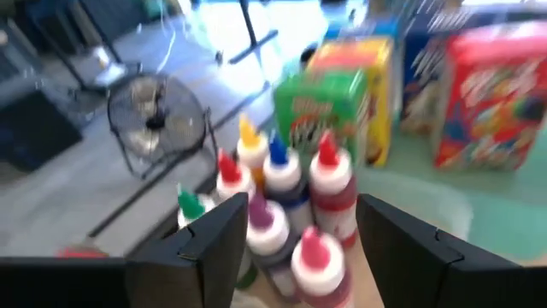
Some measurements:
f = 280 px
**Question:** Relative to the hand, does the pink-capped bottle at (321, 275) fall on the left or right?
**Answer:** right

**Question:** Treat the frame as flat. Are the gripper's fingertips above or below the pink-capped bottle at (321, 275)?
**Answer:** above

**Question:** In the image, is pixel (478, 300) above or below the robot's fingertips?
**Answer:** below

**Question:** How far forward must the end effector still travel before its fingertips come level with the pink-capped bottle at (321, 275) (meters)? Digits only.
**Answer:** 0.013

